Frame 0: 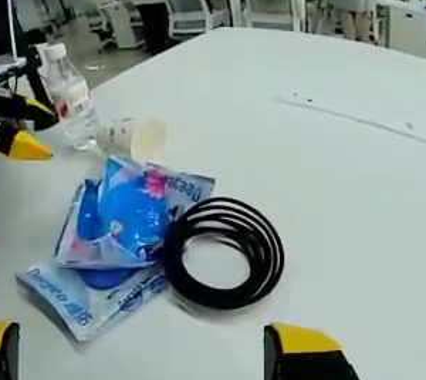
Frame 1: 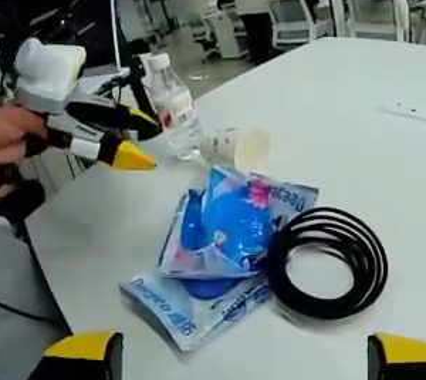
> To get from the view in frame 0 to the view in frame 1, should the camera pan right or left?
left
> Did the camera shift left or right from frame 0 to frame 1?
left
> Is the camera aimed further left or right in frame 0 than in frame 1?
right
